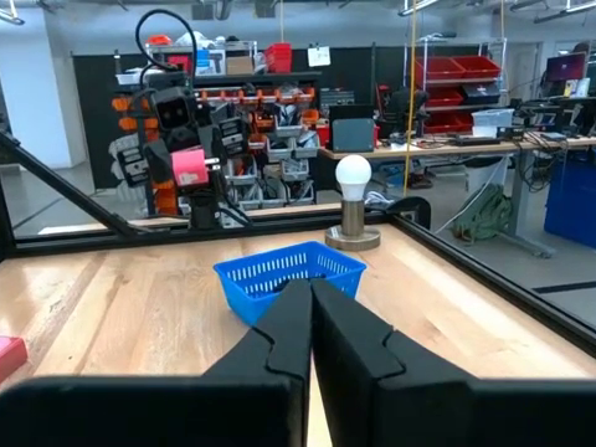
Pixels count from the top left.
1. please estimate depth for pixel <417, 406>
Answer in mm. Roughly is fine.
45 mm
2. How distant is pixel <338, 224> from pixel <267, 94>? Answer in mm. Roughly is fine.
1608 mm
3. I wonder if pixel <10, 370> is further away from the camera than pixel <283, 312>.
yes
4. depth of pixel <9, 250>
Answer in mm. Roughly is fine.
664 mm
5. I want to know how far pixel <10, 370> is from pixel <283, 312>. Answer in mm. Roughly is fine.
420 mm
6. the depth at pixel <338, 224>? Answer in mm. Roughly is fine.
793 mm
7. How far back from the lens is pixel <577, 275>? Answer in mm. Roughly is fine.
2347 mm
8. Looking at this photo, what's the depth of pixel <267, 94>? Answer in mm. Roughly is fine.
2215 mm
